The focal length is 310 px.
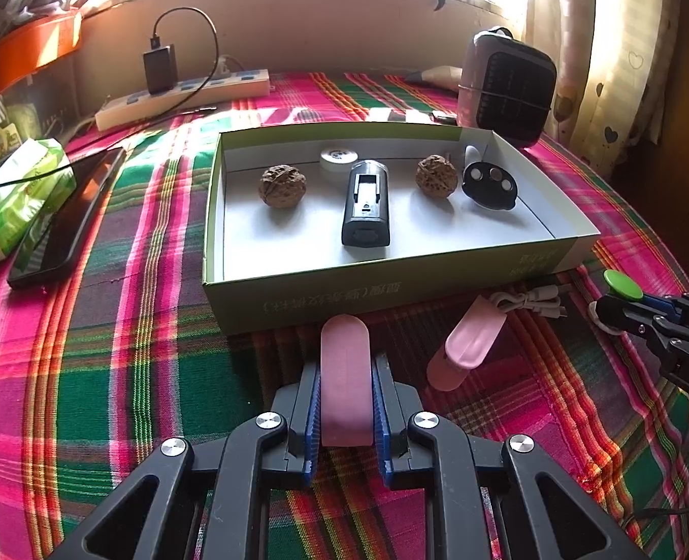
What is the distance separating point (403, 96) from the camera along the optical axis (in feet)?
1.326

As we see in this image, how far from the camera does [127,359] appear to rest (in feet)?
0.392

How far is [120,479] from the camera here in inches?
3.32

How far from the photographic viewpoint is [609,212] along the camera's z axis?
26.3 centimetres

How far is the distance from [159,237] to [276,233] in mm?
77

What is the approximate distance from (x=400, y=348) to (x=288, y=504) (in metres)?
0.084

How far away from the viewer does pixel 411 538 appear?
85 millimetres

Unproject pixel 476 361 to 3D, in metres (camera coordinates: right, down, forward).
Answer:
(0.051, 0.032, 0.111)

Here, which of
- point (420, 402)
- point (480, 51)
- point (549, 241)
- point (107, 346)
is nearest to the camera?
point (420, 402)

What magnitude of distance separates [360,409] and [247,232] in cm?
12.2

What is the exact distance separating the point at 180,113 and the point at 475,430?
0.431 metres

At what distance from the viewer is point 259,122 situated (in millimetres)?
286

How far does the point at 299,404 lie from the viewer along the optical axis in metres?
0.087

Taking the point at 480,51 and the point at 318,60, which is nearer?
the point at 480,51

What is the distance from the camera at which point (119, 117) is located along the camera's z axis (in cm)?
29.7

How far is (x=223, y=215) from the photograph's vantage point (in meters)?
0.182

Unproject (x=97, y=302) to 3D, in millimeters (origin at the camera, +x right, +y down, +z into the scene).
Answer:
(-140, 13, 137)

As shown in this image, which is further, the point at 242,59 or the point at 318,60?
the point at 318,60

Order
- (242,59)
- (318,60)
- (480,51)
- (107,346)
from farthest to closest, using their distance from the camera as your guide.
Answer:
(318,60) → (242,59) → (480,51) → (107,346)

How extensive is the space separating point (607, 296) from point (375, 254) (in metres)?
0.149

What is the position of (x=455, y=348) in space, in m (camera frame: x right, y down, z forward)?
(0.043, 0.027, 0.114)

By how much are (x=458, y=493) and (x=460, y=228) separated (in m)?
0.176
